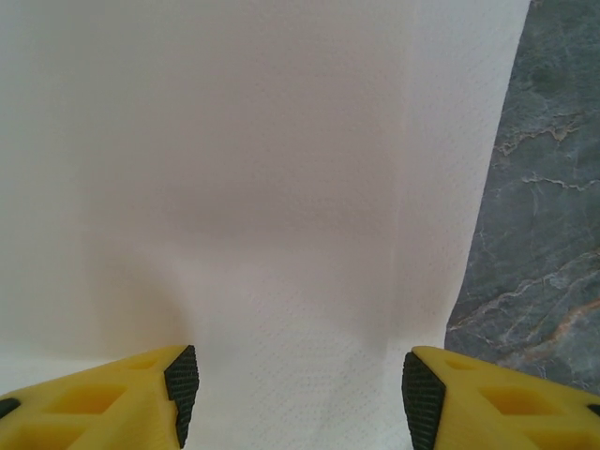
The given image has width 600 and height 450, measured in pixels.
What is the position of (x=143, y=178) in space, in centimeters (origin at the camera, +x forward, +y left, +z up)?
(13.3, 5.5, 1.7)

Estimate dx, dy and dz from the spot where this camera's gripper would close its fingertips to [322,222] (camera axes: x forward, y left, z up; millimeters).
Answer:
(53, -10, 36)

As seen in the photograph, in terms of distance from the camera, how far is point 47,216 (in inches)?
5.17

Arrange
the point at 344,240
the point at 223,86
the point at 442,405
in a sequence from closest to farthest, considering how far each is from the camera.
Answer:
the point at 442,405, the point at 223,86, the point at 344,240

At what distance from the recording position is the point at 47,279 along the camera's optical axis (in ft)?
0.446

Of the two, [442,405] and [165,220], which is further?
[165,220]

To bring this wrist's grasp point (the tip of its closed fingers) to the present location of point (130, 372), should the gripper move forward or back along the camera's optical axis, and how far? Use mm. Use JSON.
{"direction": "back", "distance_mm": 19}

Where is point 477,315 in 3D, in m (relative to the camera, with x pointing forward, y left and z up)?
(0.175, -0.087, -0.043)

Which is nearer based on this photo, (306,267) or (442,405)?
(442,405)

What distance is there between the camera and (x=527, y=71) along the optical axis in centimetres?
14.4

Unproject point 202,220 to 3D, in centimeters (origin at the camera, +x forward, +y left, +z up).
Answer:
(13.8, 3.5, 0.2)

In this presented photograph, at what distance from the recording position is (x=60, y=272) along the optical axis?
0.446 feet

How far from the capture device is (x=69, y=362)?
143 millimetres

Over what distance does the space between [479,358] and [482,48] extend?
0.467 ft

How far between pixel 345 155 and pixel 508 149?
7.1 centimetres

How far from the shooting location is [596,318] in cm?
18.4

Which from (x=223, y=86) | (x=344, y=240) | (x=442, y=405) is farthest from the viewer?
(x=344, y=240)

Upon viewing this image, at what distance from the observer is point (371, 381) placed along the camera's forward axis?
6.63 inches

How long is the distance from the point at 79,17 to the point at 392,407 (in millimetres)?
199

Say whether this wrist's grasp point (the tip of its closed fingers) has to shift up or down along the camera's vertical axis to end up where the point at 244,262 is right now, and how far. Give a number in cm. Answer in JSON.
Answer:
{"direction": "up", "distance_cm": 2.0}

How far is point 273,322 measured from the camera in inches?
6.04

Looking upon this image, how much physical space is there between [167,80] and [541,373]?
0.223 m

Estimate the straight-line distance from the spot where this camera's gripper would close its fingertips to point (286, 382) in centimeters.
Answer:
7.6

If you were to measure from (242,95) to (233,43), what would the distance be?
17mm

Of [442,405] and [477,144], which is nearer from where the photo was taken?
[442,405]

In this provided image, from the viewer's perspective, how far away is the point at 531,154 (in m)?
0.154

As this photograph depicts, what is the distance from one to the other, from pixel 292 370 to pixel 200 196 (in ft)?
0.279
